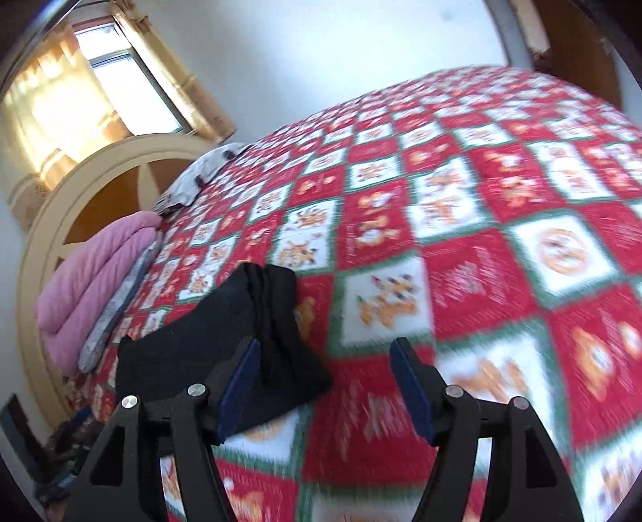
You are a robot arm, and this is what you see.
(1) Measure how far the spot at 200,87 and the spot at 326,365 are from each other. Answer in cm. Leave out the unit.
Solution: 191.7
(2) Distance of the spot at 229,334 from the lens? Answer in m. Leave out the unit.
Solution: 0.192
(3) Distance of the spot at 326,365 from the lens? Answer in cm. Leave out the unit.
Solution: 18.0
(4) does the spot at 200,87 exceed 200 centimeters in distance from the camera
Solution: Nope
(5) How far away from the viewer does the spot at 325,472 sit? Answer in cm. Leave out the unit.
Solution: 12.2
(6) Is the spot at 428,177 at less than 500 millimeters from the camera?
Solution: Yep
